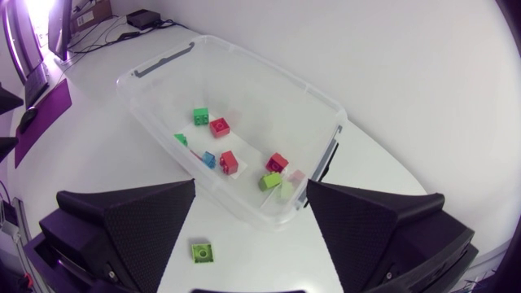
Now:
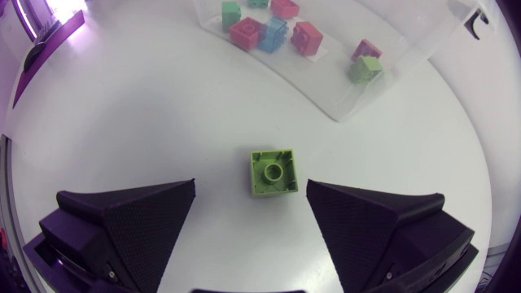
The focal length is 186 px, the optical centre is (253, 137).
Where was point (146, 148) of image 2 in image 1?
hidden
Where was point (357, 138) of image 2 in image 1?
[257, 230]
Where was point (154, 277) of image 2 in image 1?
on the gripper
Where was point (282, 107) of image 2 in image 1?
[210, 216]
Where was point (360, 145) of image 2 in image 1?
[259, 234]
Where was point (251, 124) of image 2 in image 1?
[193, 227]
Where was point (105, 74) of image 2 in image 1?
[103, 180]
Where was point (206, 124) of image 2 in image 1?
hidden
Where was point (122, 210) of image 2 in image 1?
on the gripper
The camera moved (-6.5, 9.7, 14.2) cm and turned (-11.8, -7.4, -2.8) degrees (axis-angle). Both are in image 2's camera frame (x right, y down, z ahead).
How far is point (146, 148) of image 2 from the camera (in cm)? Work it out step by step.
Same point in image 1: hidden, so can't triangulate
Depth ≈ 14.9 cm
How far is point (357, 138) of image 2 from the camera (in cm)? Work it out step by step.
Same point in image 1: (257, 230)
Lens distortion: too large to triangulate
Depth ≈ 16.6 cm
